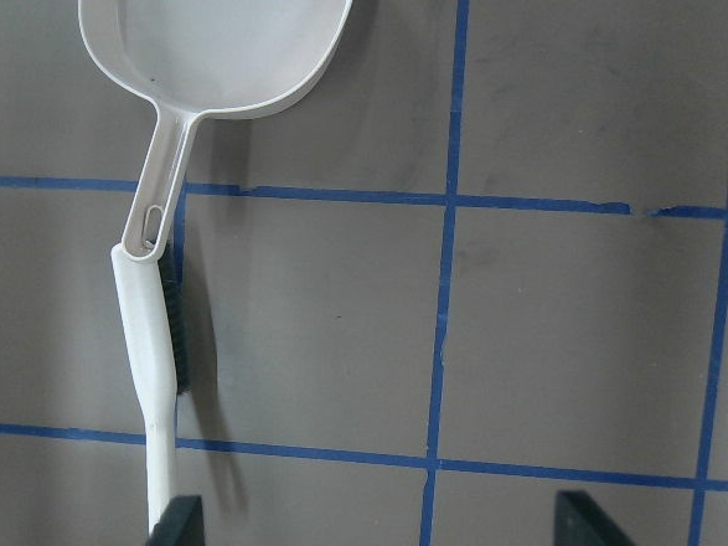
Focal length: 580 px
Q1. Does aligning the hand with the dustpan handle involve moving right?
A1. Nope.

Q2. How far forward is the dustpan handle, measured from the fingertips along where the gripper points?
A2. About 12.0 inches.

